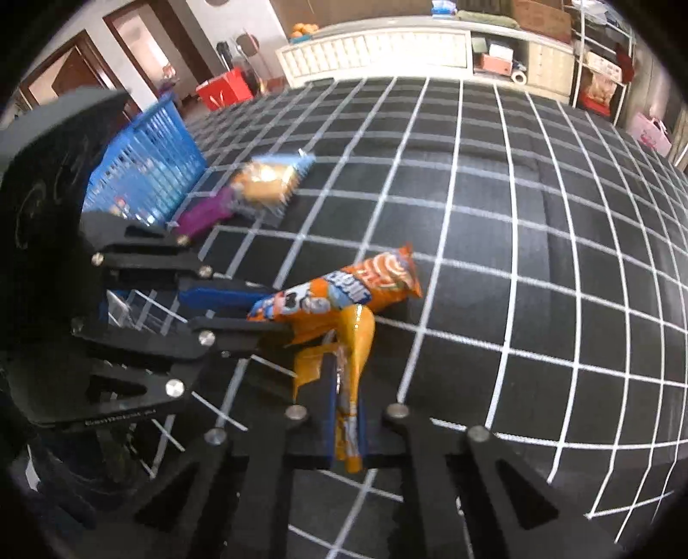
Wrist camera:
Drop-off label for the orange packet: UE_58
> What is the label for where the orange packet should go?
UE_58
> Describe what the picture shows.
Black robot grippers are handling brightly coloured snack wrappers over a black surface with a white grid, with a blue basket off to the left.
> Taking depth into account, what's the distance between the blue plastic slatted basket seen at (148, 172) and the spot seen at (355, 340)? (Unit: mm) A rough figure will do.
300
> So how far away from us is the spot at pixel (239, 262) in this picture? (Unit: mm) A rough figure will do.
198
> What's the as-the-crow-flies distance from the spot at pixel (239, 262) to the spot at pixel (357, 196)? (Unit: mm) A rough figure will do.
107
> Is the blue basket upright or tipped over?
The blue basket is standing upright.
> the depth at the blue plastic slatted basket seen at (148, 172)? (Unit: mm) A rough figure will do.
214
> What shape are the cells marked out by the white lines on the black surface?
Squares in a grid
